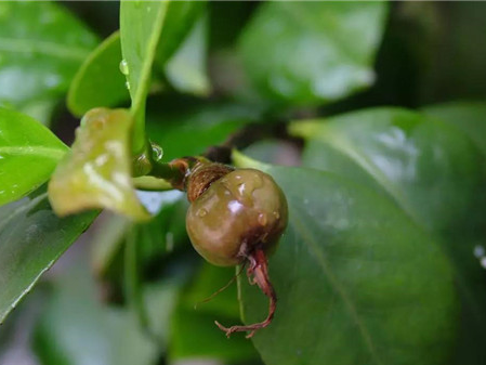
- Tell me the distance from the viewpoint to the green unripe fruit. Tell me briefly.
- Maybe 13.9cm.
- How far off is the spot at x=251, y=199 from whoever took this picture? Answer in a sentence.
- The spot at x=251, y=199 sits about 14.0cm away.
- For this image, is the spot at x=380, y=204 less than 10cm away from the camera? Yes or no?
- no
- Please compute the straight-line distance between the spot at x=403, y=165 and the green unripe fruit at x=237, y=217. Tell me briefly.
- About 6.8cm apart.
- Give me the range from the camera to the spot at x=403, y=165. Answer in a sentence.
- I'd say 19.7cm.
